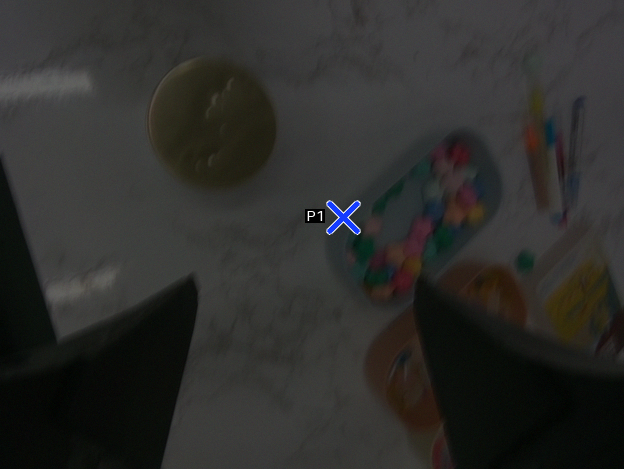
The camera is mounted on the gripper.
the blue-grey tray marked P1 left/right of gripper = right
